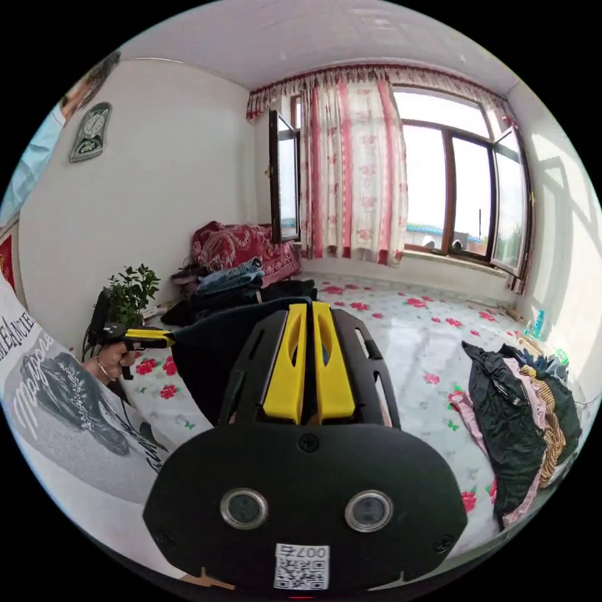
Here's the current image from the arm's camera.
Q1. Depth-wise, which is further back, the spot at pixel (x=167, y=418) or the spot at pixel (x=347, y=196)?
Options: the spot at pixel (x=347, y=196) | the spot at pixel (x=167, y=418)
A1. the spot at pixel (x=347, y=196)

Q2. For my depth test, please say which of the spot at pixel (x=158, y=389) and the spot at pixel (x=451, y=248) is the farther object.
Options: the spot at pixel (x=451, y=248) | the spot at pixel (x=158, y=389)
A2. the spot at pixel (x=451, y=248)

Q3. Tell me the distance from the viewpoint to the spot at pixel (x=335, y=234).
Options: 38 cm | 155 cm | 61 cm | 97 cm
A3. 155 cm

Q4. How far is the spot at pixel (x=406, y=421) from me, looking through this camera?
Options: 42 cm | 21 cm | 84 cm
A4. 42 cm

